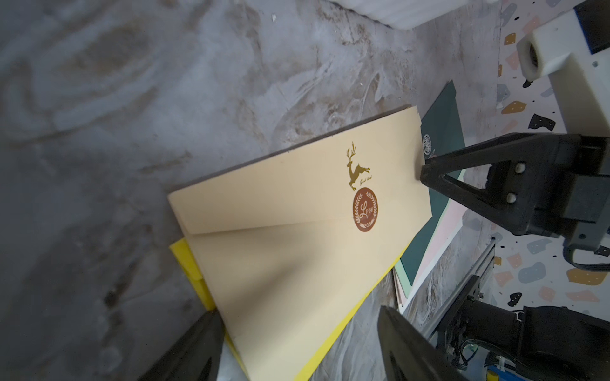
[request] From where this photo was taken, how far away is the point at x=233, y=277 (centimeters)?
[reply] 10cm.
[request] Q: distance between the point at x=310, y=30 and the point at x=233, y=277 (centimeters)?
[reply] 13cm.
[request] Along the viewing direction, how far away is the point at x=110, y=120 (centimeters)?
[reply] 7cm.
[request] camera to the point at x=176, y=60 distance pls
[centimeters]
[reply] 8cm.
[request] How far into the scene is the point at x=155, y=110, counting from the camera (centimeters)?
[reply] 8cm.
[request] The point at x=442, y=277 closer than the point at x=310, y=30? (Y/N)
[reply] N.
